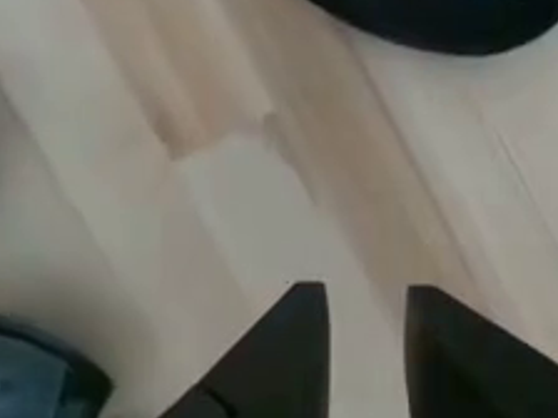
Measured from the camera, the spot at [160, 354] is 32.1cm away.
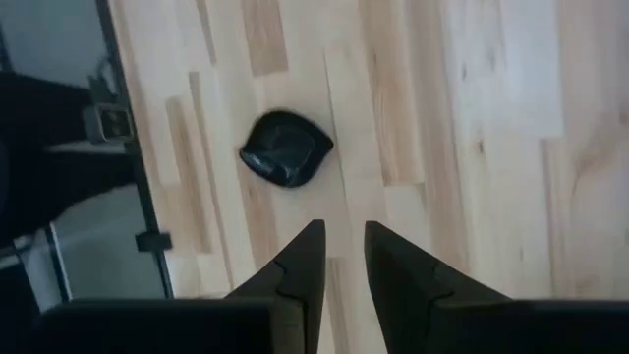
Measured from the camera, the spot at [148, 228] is 45.8cm away.
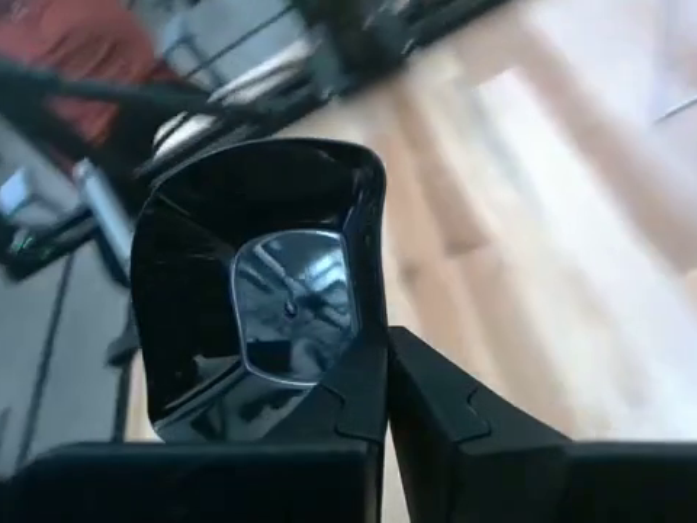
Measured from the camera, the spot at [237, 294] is 12.6cm away.
